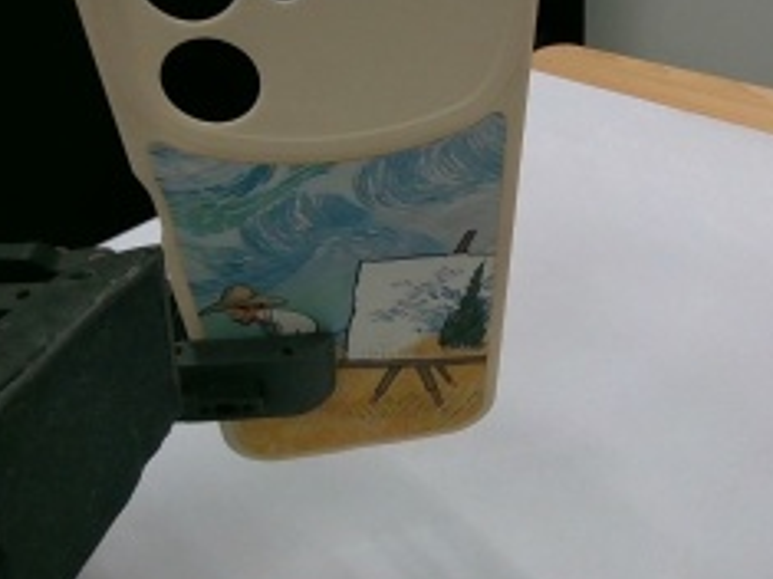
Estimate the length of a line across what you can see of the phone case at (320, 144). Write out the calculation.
Real size ≈ 7.7 cm
Endpoints: (126, 144), (518, 144)
Size in pixels = 518 - 126 = 392 px
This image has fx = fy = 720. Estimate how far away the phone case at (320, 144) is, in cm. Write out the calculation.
Depth = focal length · real size / size in pixels = 720 · 7.7 / 392 = 14.1 cm
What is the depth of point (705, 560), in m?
0.235
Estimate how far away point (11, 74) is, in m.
1.046
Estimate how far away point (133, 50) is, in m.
0.125
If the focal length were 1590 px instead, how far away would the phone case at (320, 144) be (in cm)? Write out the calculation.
Depth = focal length · real size / size in pixels = 1590 · 7.7 / 392 = 31.2 cm
